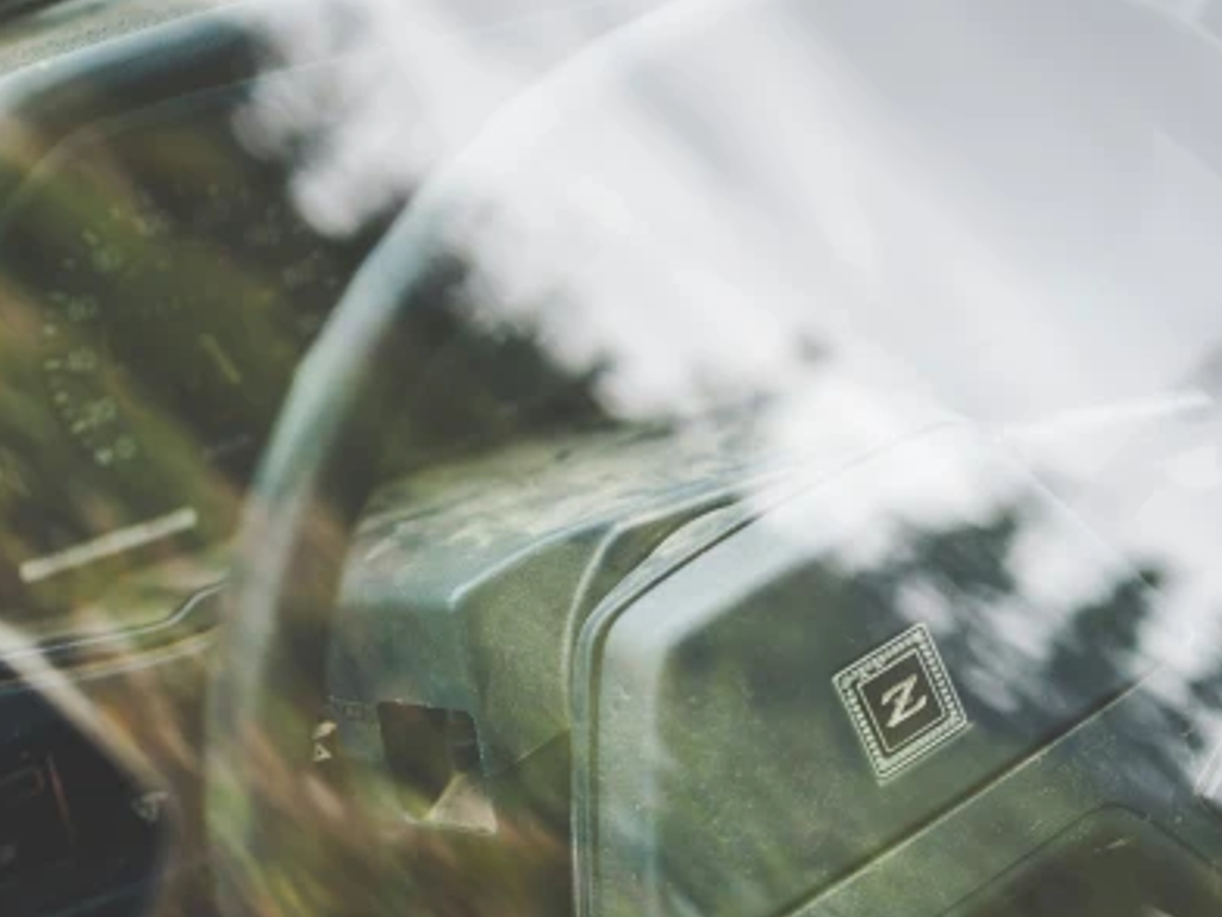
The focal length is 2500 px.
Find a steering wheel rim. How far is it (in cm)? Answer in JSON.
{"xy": [1120, 812], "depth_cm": 66.0}
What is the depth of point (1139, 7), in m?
0.64
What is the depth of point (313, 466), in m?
0.64
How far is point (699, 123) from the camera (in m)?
0.64
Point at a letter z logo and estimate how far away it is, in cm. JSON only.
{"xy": [902, 703], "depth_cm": 63.6}
